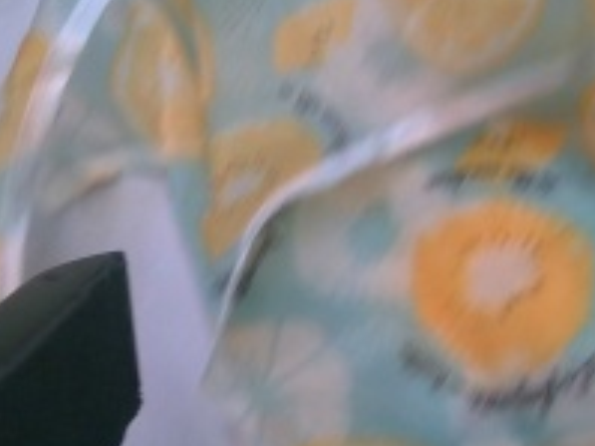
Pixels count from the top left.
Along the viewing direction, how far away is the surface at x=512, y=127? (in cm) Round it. 18 cm from the camera.
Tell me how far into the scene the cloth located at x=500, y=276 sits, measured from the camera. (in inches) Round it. The cloth located at x=500, y=276 sits about 6 in away.
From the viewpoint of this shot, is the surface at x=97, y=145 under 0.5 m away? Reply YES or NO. YES.
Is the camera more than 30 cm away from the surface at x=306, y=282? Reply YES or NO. NO.
